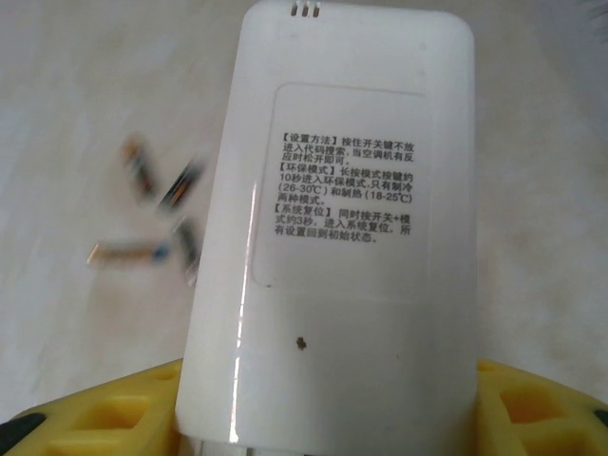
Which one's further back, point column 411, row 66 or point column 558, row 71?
point column 558, row 71

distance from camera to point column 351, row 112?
2.9in

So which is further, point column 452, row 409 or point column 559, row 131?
point column 559, row 131

